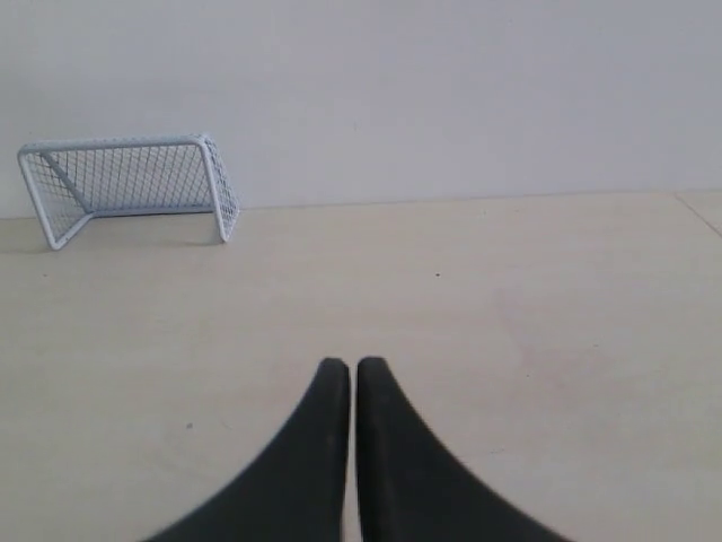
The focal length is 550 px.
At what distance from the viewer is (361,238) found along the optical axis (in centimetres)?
62.6

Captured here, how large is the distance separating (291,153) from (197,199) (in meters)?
0.134

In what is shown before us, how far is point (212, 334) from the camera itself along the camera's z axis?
0.487m

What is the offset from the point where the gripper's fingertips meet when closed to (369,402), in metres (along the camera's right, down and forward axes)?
(0.002, -0.005, -0.025)

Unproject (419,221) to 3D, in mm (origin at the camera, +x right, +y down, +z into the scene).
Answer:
(71, -30, 654)

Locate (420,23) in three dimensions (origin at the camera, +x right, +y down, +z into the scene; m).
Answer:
(0.065, -0.237, 0.591)

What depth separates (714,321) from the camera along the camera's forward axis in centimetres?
46.7

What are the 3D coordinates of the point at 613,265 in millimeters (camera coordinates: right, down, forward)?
(250, 19, 550)

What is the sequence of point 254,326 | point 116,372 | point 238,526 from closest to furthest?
point 238,526, point 116,372, point 254,326

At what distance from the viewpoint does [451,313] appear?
49.6cm

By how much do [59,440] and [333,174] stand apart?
1.340 feet

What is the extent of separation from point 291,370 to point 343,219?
0.267 meters

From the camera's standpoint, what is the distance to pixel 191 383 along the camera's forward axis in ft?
1.431

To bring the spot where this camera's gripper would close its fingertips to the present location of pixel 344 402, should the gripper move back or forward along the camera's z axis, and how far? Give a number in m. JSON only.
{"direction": "back", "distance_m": 0.025}

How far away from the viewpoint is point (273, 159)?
2.210 feet

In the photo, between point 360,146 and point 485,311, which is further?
point 360,146

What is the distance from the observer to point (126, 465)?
370 millimetres

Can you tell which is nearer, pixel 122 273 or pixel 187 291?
pixel 187 291

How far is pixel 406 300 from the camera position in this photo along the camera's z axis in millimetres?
515

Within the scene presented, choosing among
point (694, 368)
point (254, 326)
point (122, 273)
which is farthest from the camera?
point (122, 273)

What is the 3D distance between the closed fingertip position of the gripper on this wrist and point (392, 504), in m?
0.054

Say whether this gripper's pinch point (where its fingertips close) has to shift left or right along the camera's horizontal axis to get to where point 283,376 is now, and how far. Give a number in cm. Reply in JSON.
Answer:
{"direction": "left", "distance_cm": 5.8}

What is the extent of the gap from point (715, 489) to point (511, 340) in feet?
0.551

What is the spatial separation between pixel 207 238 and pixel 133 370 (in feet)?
0.733

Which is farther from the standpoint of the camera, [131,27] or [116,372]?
[131,27]

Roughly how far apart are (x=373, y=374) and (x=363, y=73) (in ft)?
1.828

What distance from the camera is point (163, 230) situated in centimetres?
67.0
